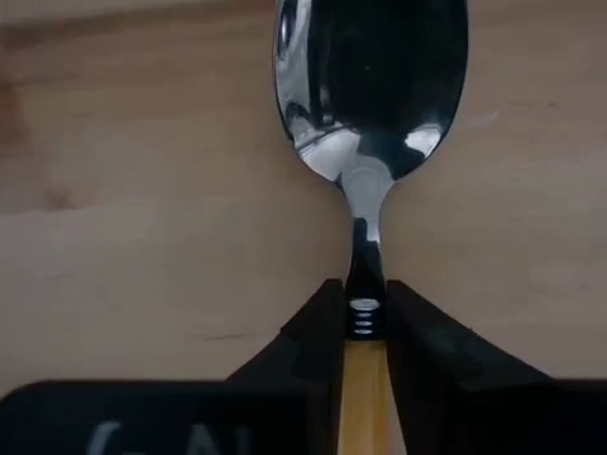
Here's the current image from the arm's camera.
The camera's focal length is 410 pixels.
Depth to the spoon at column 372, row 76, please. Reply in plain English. I'd say 0.083 meters.
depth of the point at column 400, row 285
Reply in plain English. Depth: 0.098 meters.
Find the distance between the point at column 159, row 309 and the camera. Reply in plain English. Roughly 0.112 meters.
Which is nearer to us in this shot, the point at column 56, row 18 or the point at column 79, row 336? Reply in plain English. That would be the point at column 56, row 18.
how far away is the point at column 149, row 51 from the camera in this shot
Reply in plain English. Somewhere near 0.095 meters.
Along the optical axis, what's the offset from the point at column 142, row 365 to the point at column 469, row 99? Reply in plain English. Around -0.023 meters, I think.
